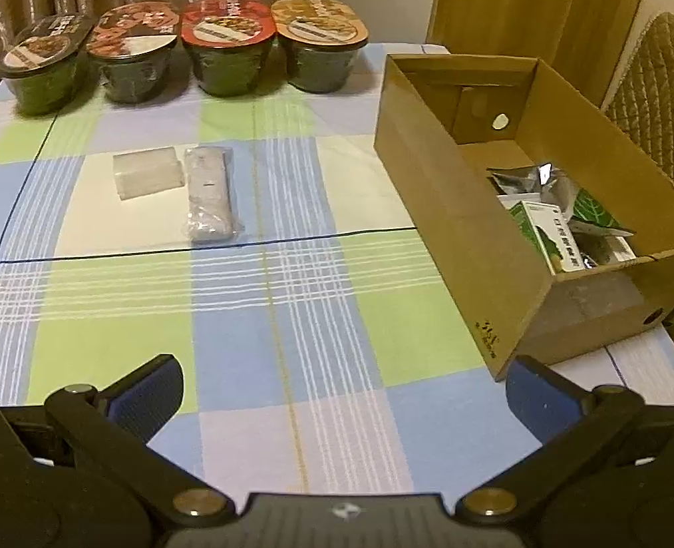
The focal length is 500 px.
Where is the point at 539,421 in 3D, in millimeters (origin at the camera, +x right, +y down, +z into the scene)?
(50, 38, 114)

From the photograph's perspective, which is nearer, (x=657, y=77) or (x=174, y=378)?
(x=174, y=378)

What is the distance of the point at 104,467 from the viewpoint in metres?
0.070

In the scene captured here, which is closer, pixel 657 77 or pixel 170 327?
pixel 170 327

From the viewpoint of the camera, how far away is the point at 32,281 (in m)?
0.418

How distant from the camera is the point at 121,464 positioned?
0.230 ft

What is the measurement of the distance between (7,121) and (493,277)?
0.663m

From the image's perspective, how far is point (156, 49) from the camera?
56.2 cm

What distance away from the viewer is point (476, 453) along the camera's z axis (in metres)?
0.354

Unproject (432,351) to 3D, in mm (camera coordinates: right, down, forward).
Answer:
(81, 66, 416)

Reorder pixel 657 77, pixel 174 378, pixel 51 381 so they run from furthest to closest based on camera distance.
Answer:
1. pixel 657 77
2. pixel 51 381
3. pixel 174 378

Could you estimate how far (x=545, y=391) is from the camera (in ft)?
0.366

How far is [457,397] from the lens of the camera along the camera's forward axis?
1.268ft

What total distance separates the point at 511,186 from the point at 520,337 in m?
0.260

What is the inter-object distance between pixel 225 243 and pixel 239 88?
0.924 feet

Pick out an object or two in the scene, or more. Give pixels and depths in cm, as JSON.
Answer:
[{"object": "wrapped grey pack", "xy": [211, 205], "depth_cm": 48.0}]

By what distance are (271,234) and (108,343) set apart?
19.1 cm

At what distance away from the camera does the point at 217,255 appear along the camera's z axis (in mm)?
465
